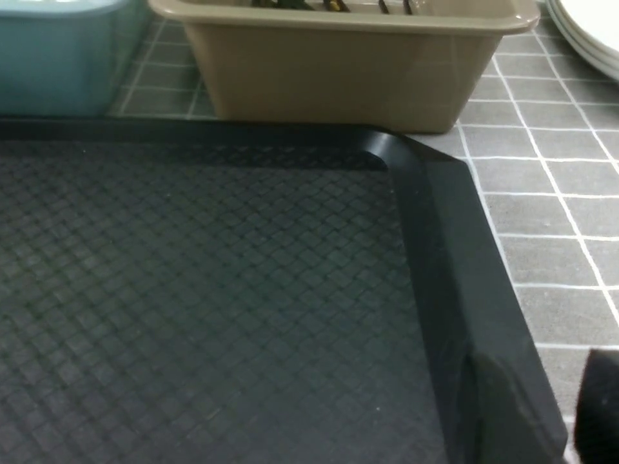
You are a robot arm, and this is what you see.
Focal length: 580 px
Q1. Am I right that the spot at pixel (184, 124) is closer to the camera than the spot at pixel (565, 352), or not?
(A) Yes
(B) No
A1. (B)

Q2. What's the straight distance from the spot at pixel (320, 364) over to the spot at pixel (376, 346)?
(A) 15 mm
(B) 5 mm
(C) 27 mm
(D) 8 mm
A2. (C)

Q3. The spot at pixel (293, 419): more than 400 mm from the lens or not?
(A) No
(B) Yes
A3. (A)

Q4. Does the camera see the spot at pixel (191, 250) from a shorter distance than the spot at pixel (320, 364)?
(A) Yes
(B) No
A4. (B)

Q5. distance camera the spot at pixel (376, 346)
(A) 123 mm
(B) 257 mm
(C) 59 mm
A5. (B)

Q6. How far is the spot at pixel (13, 439) from me, looking through this camera?
(A) 406 mm
(B) 223 mm
A6. (B)

